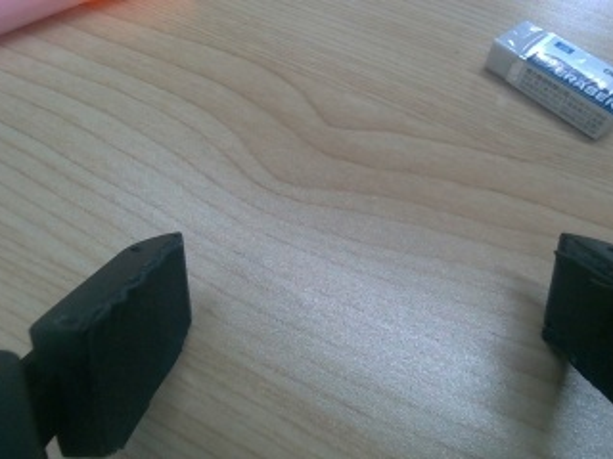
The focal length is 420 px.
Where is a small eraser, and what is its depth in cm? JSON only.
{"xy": [569, 81], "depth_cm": 12.2}
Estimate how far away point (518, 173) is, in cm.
12.0
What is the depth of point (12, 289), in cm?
10.4
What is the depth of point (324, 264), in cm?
10.7
